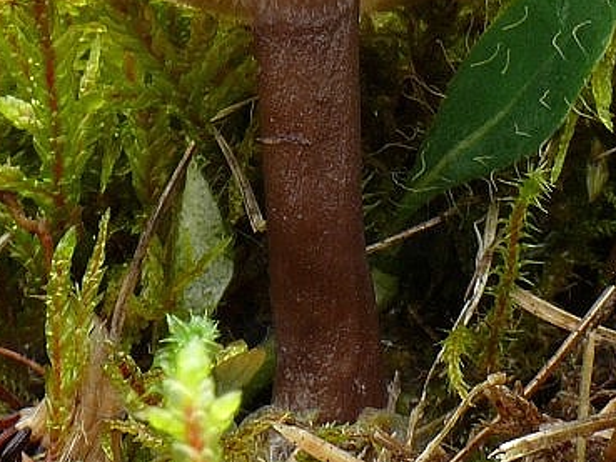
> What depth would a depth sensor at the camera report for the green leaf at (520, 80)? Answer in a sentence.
From the viewpoint of this photo, the green leaf at (520, 80) is 116 mm away.
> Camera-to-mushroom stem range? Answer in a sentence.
The mushroom stem appears at a camera distance of 116 mm.
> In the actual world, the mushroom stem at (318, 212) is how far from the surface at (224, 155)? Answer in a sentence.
The distance separating the mushroom stem at (318, 212) and the surface at (224, 155) is roughly 12 mm.
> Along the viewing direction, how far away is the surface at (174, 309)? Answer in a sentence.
The depth at the surface at (174, 309) is 117 mm.
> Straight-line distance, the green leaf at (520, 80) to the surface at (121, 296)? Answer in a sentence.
The real-world distance between the green leaf at (520, 80) and the surface at (121, 296) is approximately 30 mm.
